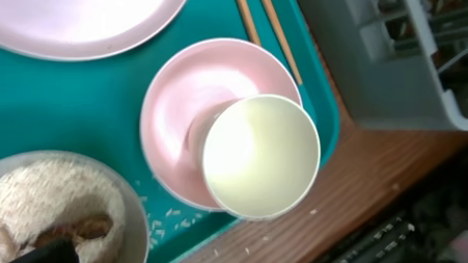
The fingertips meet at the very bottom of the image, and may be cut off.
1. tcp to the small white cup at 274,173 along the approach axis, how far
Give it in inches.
5.2in along the approach axis.
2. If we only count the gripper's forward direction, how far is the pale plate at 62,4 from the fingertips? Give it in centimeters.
17.8cm forward.
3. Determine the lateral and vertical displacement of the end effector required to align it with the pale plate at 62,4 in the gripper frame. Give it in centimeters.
It's 12.2cm to the left and 5.2cm up in the gripper's frame.
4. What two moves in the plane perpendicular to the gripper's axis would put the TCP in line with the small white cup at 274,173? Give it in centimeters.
You'd move 2.5cm to the right and 5.6cm down.
